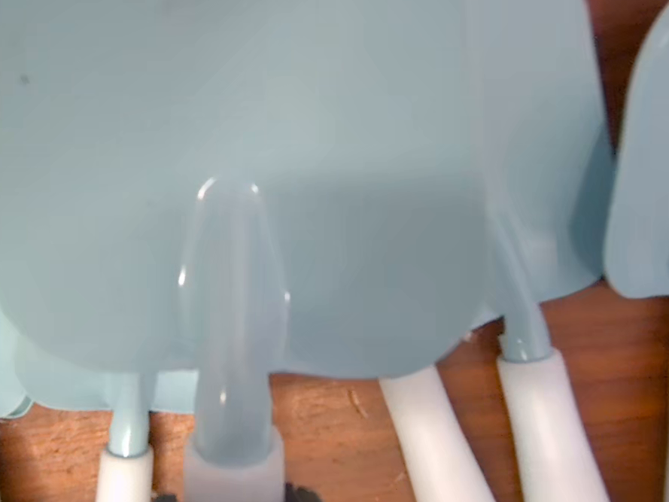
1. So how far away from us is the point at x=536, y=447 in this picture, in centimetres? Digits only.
17.1
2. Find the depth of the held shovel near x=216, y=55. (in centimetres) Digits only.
8.1
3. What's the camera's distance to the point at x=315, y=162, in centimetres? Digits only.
8.7
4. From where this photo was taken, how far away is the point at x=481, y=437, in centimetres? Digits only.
18.2
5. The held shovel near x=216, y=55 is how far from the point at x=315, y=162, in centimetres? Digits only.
2.4
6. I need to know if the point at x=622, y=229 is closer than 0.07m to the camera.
no
